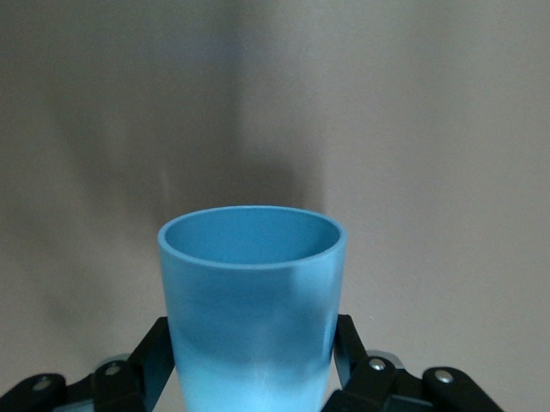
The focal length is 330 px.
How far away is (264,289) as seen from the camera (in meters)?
0.111

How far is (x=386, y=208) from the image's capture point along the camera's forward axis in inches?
8.14

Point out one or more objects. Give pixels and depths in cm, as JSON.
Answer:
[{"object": "cup", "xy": [252, 293], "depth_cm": 11.1}]

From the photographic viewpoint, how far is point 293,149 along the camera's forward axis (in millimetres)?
199

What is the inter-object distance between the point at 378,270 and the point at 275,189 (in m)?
0.084

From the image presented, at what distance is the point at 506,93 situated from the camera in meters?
0.205

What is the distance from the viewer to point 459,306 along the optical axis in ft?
0.720

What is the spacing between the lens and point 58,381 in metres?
0.106

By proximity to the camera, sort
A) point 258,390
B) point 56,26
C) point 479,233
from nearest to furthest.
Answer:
point 258,390, point 56,26, point 479,233

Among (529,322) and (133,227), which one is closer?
(133,227)

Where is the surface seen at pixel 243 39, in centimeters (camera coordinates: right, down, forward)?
(-1.9, -9.6, 18.9)

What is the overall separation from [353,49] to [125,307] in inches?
8.11

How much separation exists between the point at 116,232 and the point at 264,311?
0.124m

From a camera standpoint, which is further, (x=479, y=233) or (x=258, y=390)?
(x=479, y=233)

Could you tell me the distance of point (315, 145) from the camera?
19.9 centimetres

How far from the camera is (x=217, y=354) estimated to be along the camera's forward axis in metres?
0.119

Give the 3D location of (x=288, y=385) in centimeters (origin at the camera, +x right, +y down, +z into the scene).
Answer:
(0.4, 6.8, 12.6)
